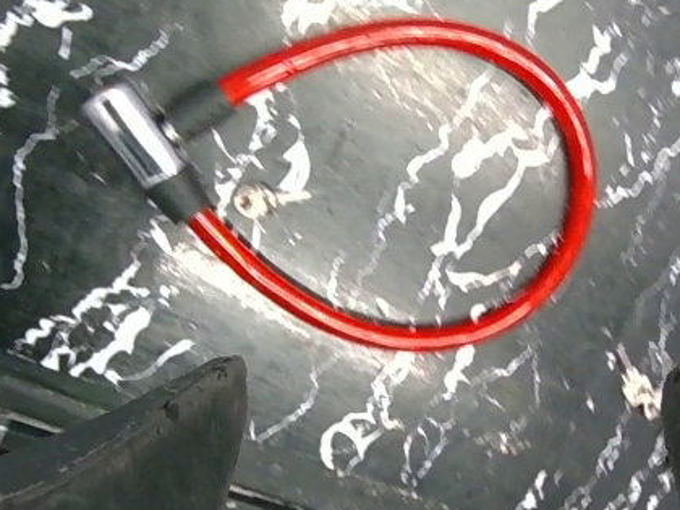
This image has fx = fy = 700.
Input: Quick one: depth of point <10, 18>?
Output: Approx. 12.2 inches.
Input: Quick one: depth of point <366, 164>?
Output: Approx. 13.9 inches.
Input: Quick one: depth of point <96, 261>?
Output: Approx. 13.4 inches.
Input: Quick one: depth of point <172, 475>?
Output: Approx. 4.6 inches.
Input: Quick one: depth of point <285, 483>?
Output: Approx. 15.5 inches.
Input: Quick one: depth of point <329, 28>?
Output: Approx. 13.1 inches.
